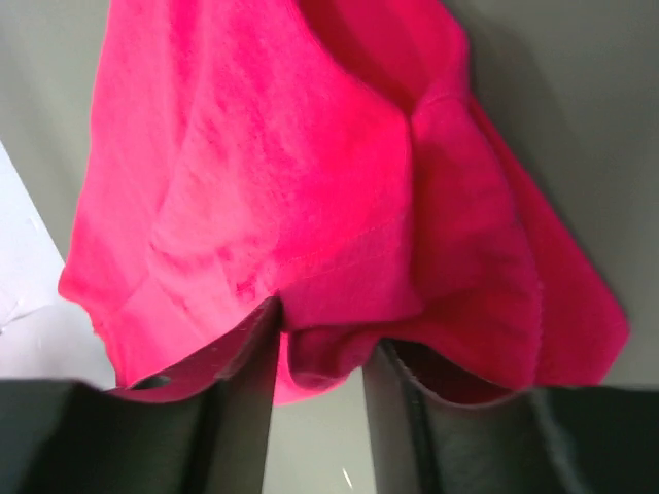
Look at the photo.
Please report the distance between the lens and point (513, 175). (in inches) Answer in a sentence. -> Point (513, 175) sits 4.0 inches from the camera.
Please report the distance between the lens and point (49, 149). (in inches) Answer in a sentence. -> Point (49, 149) sits 15.4 inches from the camera.
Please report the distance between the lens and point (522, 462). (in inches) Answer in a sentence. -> Point (522, 462) sits 1.4 inches from the camera.
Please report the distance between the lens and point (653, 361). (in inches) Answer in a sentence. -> Point (653, 361) sits 3.5 inches from the camera.
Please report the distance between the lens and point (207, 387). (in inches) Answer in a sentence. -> Point (207, 387) sits 2.7 inches from the camera.
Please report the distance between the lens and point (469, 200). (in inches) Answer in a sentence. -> Point (469, 200) sits 4.3 inches from the camera.
